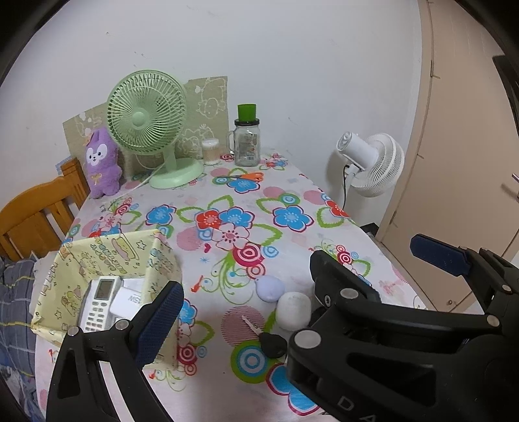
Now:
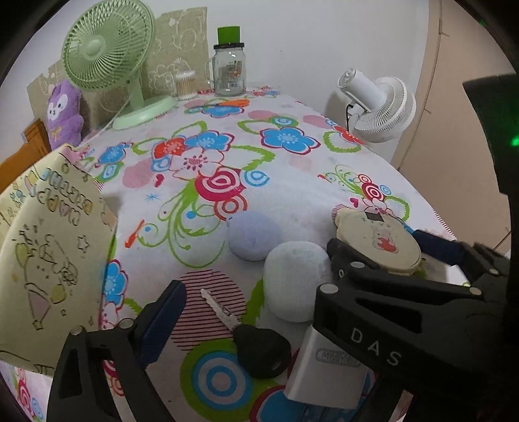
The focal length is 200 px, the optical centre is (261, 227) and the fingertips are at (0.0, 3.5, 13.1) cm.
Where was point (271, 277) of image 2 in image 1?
[279, 309]
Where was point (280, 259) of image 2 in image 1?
[284, 301]
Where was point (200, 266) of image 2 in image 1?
[240, 304]
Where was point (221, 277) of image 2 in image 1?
[252, 309]
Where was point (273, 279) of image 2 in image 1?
[281, 310]
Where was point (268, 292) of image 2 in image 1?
[277, 317]
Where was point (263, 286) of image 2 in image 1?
[275, 314]
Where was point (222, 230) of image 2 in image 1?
[252, 285]
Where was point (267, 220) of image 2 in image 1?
[278, 280]
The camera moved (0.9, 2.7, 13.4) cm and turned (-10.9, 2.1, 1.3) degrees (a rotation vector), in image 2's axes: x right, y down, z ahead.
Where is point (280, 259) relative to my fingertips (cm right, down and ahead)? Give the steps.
Match in image 1: (284, 301)
Lens distortion: small
Without the rotation = (284, 301) rotated by (10.9, -2.1, -1.3) degrees = (277, 260)
Parallax in x = 277 − 280 = -3 px, too small to triangulate
Estimated depth ≈ 12.2 cm
Right of the camera = (x − centre x) × depth / focal length = (280 − 261) × 12.2 / 200 = 1.2 cm
Down from the camera = (y − centre y) × depth / focal length = (259 − 227) × 12.2 / 200 = 2.0 cm
From the fingertips = (right, down, depth) − fingertips = (1.2, 2.0, 12.2) − (0.0, 3.5, 13.1) = (1.2, -1.5, -0.9) cm
Is that point where the fingertips would close? maybe
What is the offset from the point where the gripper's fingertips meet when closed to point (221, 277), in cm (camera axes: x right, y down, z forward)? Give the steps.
Match in image 1: (252, 309)
Lens distortion: small
Without the rotation = (252, 309) rotated by (10.9, -2.1, -1.3) degrees = (247, 268)
Parallax in x = 247 − 221 = 26 px
Pixels from centre = 247 − 261 = -14 px
Depth = (focal length × move right − pixels from centre × move ahead) / parallax = (200 × 0.9 − (-14) × 13.4) / 26 = (180 − (-187.6)) / 26 = 367.6 / 26 = 14.1 cm
Right of the camera ≈ -2.9 cm
Down from the camera ≈ 3.7 cm
From the fingertips = (right, down, depth) − fingertips = (-2.9, 3.7, 14.1) − (0.0, 3.5, 13.1) = (-2.9, 0.2, 1.0) cm
Is that point where the fingertips would close? maybe
